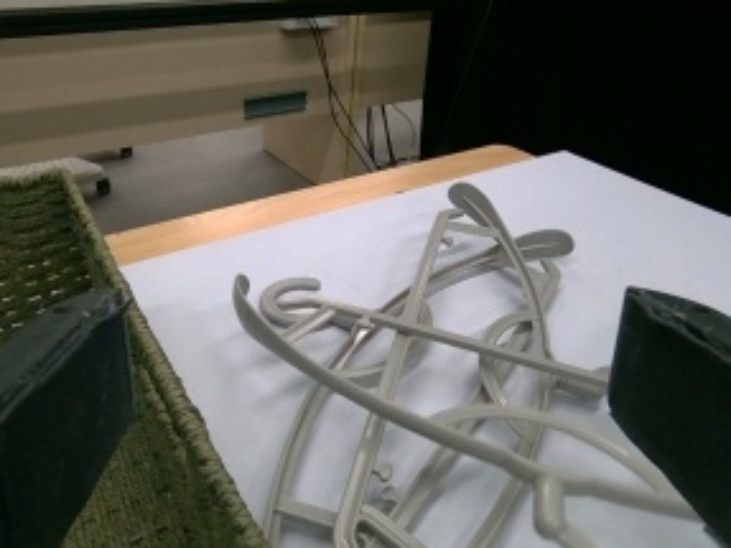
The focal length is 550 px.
(1) For my depth test, please say which of pixel (19,503) and pixel (467,133) is the farther object.
Solution: Pixel (467,133).
(2) whether pixel (495,156) is farther from the viewer than pixel (149,531)
Solution: Yes
(3) From this vantage point, how far off is pixel (378,110)?
Solution: Maybe 203.4 cm.
(4) Tell me how far into the scene pixel (95,528) sits, measured from the camera.
Solution: About 25.4 cm from the camera.
(5) From the camera, how far is pixel (490,230)?
Solution: Roughly 49.7 cm.
(6) distance from pixel (19,503) to pixel (467,133)?
Solution: It's about 157.6 cm.
